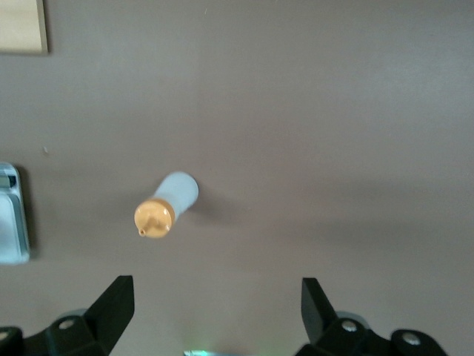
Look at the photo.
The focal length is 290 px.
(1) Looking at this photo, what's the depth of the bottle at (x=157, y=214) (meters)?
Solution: About 0.39 m.
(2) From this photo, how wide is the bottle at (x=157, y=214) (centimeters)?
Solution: 5 cm, roughly.
